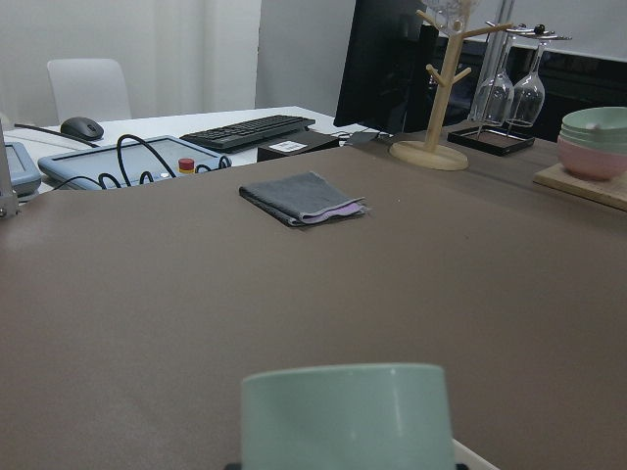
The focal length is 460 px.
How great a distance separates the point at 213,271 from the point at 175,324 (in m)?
0.081

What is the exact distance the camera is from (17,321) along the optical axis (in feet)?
1.066

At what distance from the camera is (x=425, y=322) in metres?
0.385

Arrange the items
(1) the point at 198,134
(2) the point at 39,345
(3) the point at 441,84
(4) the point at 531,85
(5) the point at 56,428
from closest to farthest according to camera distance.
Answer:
(5) the point at 56,428 < (2) the point at 39,345 < (3) the point at 441,84 < (4) the point at 531,85 < (1) the point at 198,134

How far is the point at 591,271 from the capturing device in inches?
20.06

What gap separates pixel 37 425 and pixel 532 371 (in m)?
0.332

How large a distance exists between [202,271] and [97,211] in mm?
170

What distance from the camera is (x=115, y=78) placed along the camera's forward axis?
78.20 inches

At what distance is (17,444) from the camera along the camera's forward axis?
9.45 inches

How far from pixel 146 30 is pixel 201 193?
2129 millimetres

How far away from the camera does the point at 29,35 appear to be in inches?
78.85

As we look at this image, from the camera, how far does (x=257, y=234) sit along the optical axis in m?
0.494

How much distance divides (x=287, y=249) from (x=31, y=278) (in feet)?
0.749

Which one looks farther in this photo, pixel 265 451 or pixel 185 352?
pixel 185 352

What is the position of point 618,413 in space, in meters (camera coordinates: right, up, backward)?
(0.212, -0.122, -0.314)

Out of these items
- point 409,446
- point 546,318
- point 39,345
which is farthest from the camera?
point 546,318

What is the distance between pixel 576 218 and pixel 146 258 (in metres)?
0.586

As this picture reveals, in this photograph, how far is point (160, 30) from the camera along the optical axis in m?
2.339

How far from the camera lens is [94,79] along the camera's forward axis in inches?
75.68

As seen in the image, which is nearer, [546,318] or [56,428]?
[56,428]

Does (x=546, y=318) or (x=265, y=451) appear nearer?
(x=265, y=451)

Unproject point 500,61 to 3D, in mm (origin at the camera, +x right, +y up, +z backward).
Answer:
(391, 371, -956)

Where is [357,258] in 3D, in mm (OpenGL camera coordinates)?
(45, -21, -473)
